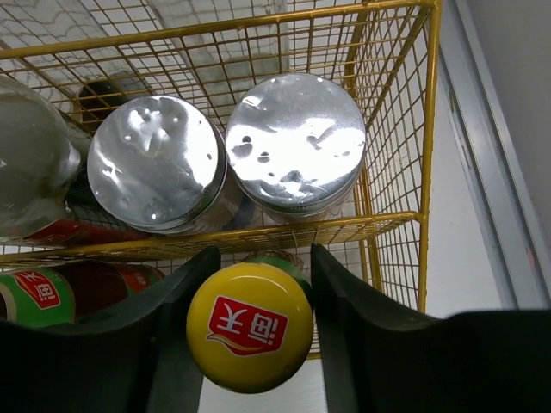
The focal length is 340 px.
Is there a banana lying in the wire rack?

No

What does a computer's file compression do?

It makes files take up less storage space.

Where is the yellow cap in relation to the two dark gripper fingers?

The yellow cap is between the two dark gripper fingers.

Is it the spot at 476,259 or the spot at 267,327 that's farther from the camera?

The spot at 476,259.

What is the distance between the camera and the spot at 323,212 in millimeters? No need to be exact.

154 mm.

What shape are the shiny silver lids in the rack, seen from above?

Round

In this image, which is closer: the spot at 4,235 or the spot at 495,20?

The spot at 4,235.

What's the range from the camera to the yellow-capped sauce bottle at 250,337 in millimeters? No need to be exact.

88 mm.

